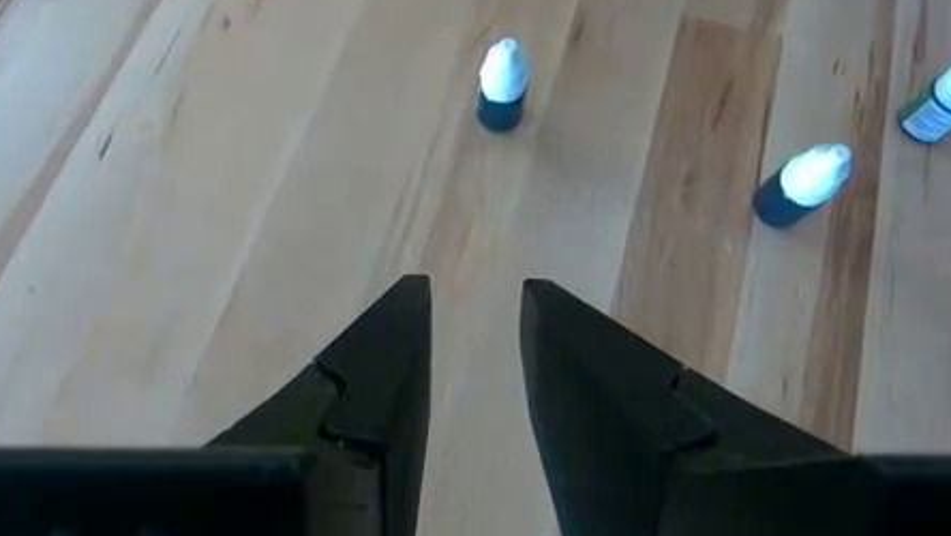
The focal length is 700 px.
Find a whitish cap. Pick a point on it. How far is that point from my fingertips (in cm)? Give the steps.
Where the fingertips would meet: pixel (489, 315), depth ≈ 11.0 cm
Whitish cap: pixel (817, 172), depth ≈ 23.3 cm
Forward = object depth - fingertip depth = 23.3 - 11.0 = 12.3 cm
Right of the fingertips ≈ 12.3 cm
Down from the fingertips ≈ -2.6 cm
Total distance = √(forward² + right² + down²) = √(12.3² + 12.3² + (-2.6)²) = 17.6 cm
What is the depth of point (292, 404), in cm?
6.5
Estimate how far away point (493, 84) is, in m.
0.26
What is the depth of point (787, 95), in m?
0.29
